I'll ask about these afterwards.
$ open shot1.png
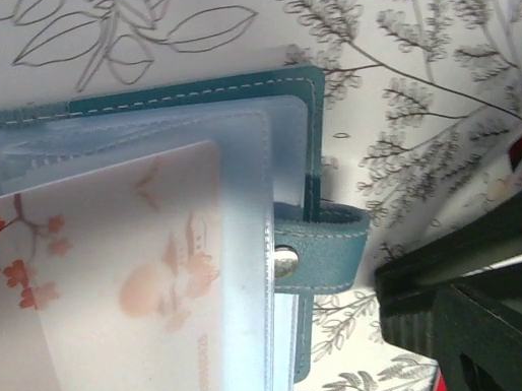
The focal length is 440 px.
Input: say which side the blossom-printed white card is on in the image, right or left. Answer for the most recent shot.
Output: Left
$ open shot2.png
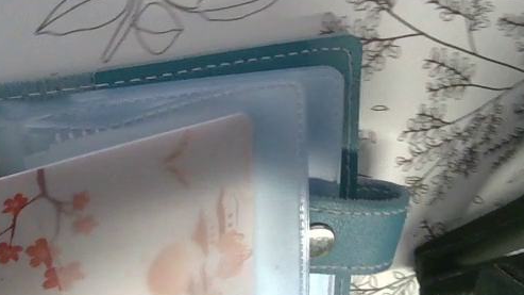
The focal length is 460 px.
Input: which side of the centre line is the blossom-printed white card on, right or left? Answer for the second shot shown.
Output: Left
